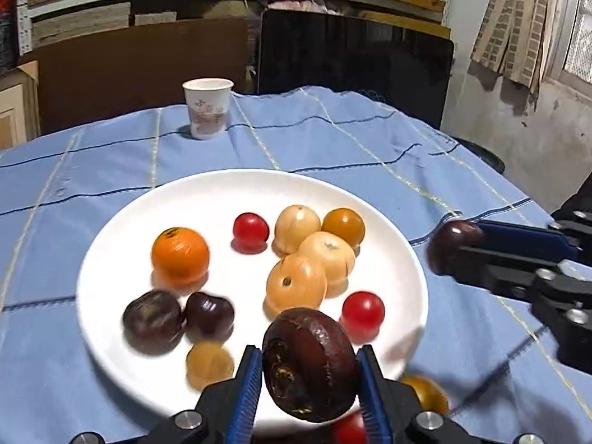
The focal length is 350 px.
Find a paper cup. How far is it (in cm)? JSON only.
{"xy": [207, 97], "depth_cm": 42.2}
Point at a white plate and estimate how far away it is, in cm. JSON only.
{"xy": [207, 200], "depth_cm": 31.3}
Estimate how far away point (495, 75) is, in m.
1.289
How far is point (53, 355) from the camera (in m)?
0.195
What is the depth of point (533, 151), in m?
1.257
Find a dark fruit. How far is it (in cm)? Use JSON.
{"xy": [310, 368], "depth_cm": 10.6}
